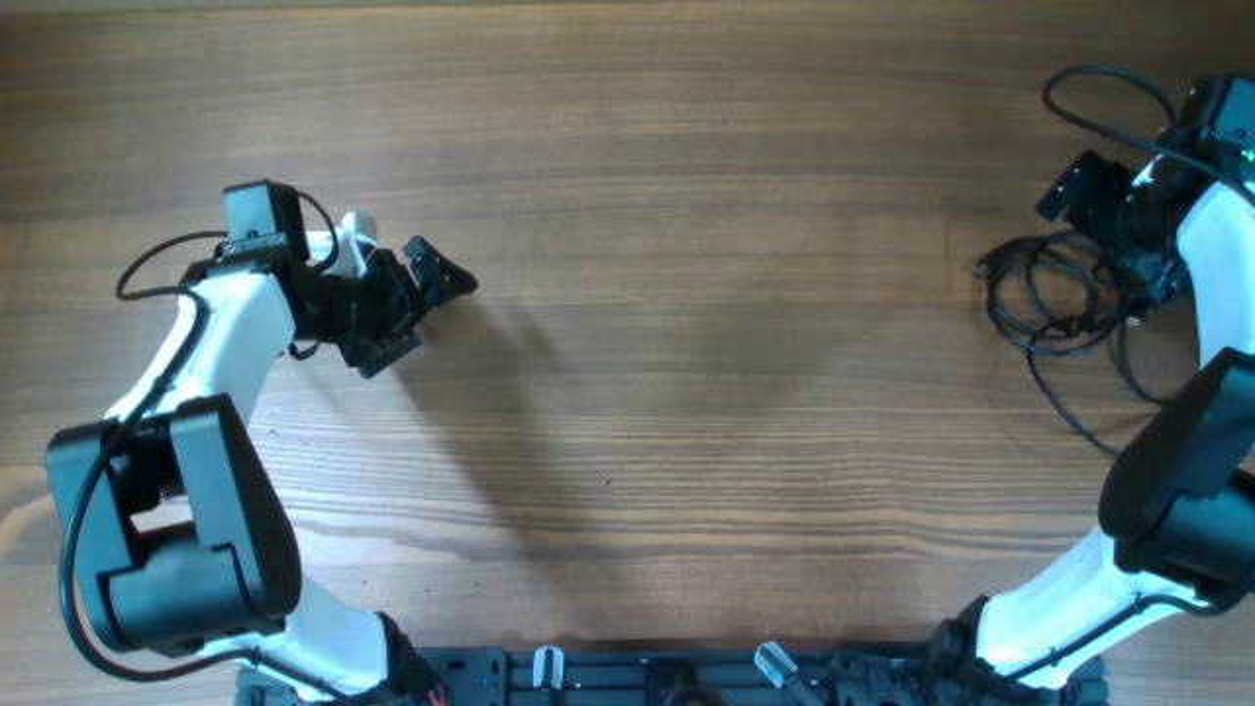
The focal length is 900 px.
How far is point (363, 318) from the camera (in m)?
0.773
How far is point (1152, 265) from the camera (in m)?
0.770
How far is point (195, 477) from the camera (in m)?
0.452
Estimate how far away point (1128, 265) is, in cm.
77.2
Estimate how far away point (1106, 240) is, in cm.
77.1
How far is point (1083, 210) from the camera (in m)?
0.776
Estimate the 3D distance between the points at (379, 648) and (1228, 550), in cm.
55.8
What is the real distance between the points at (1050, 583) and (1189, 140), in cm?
35.2
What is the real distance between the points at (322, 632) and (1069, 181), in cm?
71.3
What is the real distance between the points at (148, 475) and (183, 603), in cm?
7.6
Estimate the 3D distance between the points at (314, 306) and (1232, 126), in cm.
69.3
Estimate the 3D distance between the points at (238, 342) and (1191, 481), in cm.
54.6
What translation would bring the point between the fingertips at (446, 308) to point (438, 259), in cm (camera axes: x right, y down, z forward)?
0.5, -4.2, -6.2
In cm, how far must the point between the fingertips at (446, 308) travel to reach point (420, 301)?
9.9
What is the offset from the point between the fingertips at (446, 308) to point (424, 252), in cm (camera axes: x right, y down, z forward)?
-0.1, -4.6, -9.0
